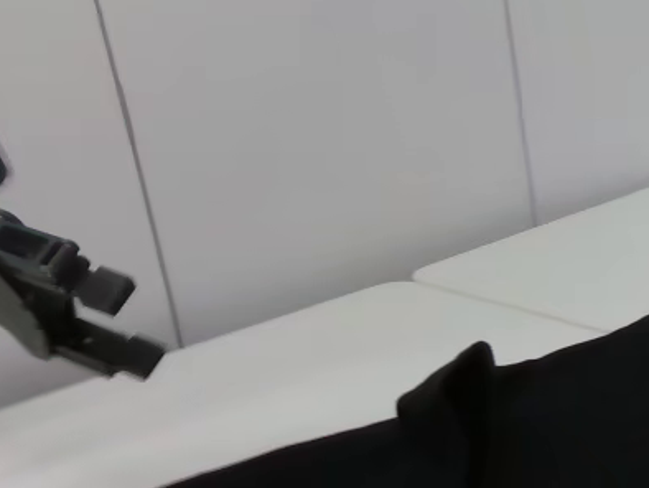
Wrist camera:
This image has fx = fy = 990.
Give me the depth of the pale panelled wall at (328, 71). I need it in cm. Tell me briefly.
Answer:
Roughly 92.2 cm from the viewpoint.
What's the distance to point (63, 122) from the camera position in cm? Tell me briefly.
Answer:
About 83.9 cm from the camera.
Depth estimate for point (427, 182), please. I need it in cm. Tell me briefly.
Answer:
Estimated at 98.1 cm.
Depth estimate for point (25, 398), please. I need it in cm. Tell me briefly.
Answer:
Close to 85.3 cm.
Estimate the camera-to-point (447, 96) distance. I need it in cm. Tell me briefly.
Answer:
I'd say 97.4 cm.
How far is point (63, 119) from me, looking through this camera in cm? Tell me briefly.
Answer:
Depth: 83.9 cm.
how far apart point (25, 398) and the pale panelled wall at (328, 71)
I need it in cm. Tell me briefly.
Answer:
Roughly 39.5 cm.
